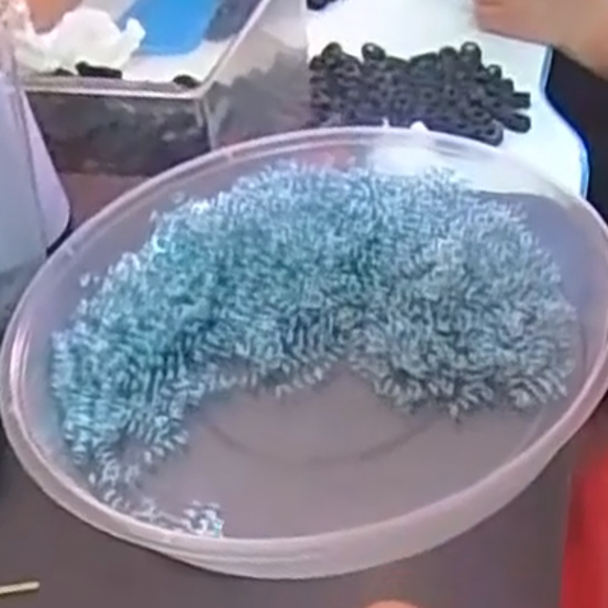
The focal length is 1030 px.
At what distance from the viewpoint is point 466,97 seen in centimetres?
74.4

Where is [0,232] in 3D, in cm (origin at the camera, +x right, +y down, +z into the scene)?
(-13.3, -3.3, 47.5)

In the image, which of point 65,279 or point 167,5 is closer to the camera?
point 65,279

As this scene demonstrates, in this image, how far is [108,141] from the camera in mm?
668

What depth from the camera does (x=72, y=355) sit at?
1.420 feet

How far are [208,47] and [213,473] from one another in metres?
0.547

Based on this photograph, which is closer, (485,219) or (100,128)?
(485,219)

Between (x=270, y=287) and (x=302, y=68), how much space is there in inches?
14.80

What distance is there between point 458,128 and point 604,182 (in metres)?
0.114

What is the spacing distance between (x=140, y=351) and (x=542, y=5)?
488 millimetres

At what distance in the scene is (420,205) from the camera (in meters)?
0.462

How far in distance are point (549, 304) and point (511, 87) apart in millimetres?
366

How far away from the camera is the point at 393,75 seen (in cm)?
77.3

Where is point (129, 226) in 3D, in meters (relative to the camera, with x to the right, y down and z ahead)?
(-0.077, -0.035, 0.471)

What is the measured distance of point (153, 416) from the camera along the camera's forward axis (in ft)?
1.370

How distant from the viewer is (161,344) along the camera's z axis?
1.435 ft

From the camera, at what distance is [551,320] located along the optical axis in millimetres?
414

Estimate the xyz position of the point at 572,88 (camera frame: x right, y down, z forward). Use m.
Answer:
(0.199, -0.160, 0.743)

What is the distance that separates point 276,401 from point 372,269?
0.074 meters

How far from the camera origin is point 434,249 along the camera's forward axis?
43.1 centimetres

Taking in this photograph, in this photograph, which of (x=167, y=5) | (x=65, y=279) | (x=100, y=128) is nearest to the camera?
(x=65, y=279)

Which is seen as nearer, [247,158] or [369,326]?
[369,326]

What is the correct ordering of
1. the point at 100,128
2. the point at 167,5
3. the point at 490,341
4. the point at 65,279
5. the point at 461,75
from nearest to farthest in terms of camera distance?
the point at 490,341
the point at 65,279
the point at 100,128
the point at 461,75
the point at 167,5
